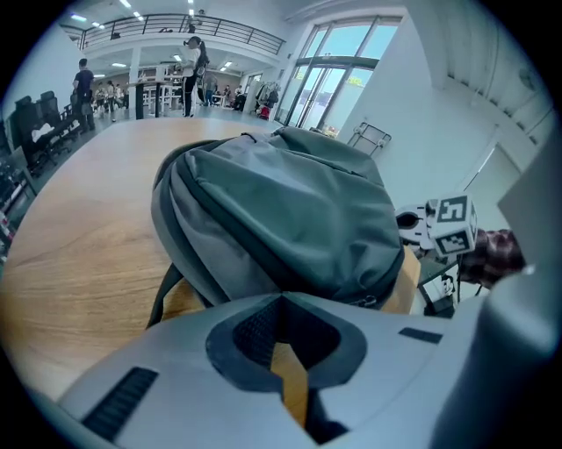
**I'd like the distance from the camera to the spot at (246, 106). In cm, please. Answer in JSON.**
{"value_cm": 460.7}

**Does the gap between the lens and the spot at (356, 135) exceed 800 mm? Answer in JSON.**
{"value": true}

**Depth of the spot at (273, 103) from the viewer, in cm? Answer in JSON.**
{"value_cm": 400.3}

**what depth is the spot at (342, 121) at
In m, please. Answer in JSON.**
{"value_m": 2.515}

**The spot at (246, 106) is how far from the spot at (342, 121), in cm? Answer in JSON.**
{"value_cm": 461.0}

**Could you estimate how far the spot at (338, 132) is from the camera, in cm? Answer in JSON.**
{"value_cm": 259.1}

